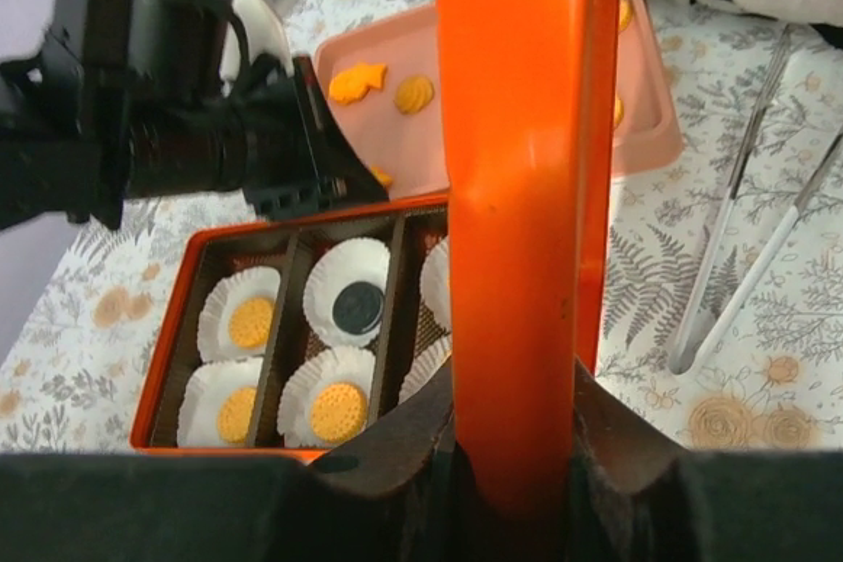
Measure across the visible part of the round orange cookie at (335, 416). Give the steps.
Actual size ≈ 4.8 cm
Edges: (317, 435), (360, 392)
Size in the image = sqrt((360 - 317)^2 + (435 - 392)^2) = 61 px
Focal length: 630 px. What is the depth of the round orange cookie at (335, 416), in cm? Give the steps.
Distance = focal length * actual size / size in the image = 630 * 4.8 / 61 = 49.6 cm
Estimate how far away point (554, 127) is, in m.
0.070
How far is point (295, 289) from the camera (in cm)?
53.9
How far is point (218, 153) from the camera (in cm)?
35.1
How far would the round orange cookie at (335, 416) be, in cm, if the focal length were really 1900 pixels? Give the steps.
Distance = focal length * actual size / size in the image = 1900 * 4.8 / 61 = 149.5 cm
